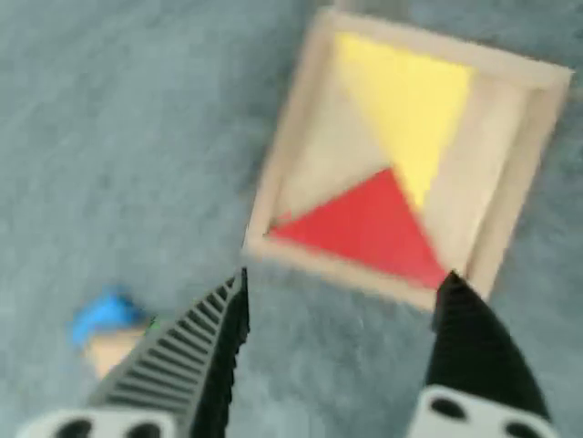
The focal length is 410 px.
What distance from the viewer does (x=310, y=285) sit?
0.213m

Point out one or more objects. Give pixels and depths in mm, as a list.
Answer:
- large red triangle [364, 229]: 206 mm
- large yellow triangle [410, 91]: 195 mm
- square wooden tray [290, 137]: 204 mm

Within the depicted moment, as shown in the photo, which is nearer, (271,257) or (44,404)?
(271,257)

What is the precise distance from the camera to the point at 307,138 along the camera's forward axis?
203 millimetres

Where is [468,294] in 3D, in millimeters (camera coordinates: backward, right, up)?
(-109, 47, -19)

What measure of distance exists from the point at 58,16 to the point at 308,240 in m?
0.179

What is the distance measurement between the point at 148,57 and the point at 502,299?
0.216 metres

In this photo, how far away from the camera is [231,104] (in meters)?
0.209

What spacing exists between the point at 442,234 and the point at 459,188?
2.4 centimetres

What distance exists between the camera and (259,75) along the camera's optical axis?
20.5 centimetres

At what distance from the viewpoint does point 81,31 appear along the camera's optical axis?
0.219 metres

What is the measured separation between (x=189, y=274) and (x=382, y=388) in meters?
0.118

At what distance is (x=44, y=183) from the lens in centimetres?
23.2

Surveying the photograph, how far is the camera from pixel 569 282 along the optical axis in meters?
0.195

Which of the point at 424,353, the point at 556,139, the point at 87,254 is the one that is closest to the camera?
the point at 556,139

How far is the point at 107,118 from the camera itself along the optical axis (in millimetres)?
221

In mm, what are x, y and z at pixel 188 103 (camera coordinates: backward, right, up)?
(-213, -53, 61)
